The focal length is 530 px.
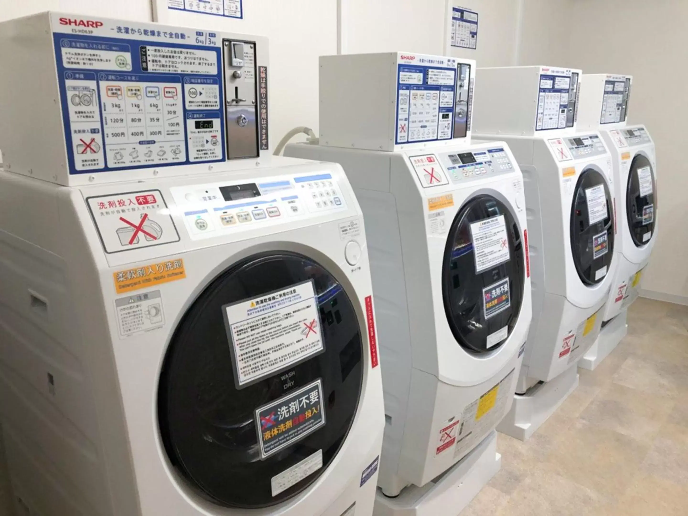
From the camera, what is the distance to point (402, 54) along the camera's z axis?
160 centimetres

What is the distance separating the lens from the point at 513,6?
3635 millimetres

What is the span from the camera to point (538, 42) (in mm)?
4078

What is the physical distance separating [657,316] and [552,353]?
7.25 feet

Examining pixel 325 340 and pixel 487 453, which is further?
pixel 487 453

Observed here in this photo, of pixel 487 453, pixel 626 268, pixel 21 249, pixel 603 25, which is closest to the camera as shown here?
pixel 21 249

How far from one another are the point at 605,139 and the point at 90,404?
2838mm

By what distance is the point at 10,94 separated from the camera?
3.58ft

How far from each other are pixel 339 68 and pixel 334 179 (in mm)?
643

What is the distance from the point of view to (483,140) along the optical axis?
86.8 inches

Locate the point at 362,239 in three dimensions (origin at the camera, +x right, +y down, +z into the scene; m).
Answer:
(0.05, -0.04, 1.28)

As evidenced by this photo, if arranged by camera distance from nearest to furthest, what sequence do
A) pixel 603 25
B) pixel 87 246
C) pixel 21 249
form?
pixel 87 246
pixel 21 249
pixel 603 25

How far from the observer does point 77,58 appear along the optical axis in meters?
0.94

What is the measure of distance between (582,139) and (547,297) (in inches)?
31.6

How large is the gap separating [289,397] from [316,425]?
4.5 inches

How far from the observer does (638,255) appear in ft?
10.5

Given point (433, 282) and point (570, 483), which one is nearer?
point (433, 282)

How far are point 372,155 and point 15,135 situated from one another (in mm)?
942

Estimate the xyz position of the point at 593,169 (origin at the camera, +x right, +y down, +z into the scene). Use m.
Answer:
(1.22, -0.43, 2.56)

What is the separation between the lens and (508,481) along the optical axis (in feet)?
7.48

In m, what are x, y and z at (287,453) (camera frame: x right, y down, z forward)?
(-0.12, 0.43, 1.15)

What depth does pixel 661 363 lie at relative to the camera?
3340 millimetres

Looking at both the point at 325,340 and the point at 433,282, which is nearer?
the point at 325,340
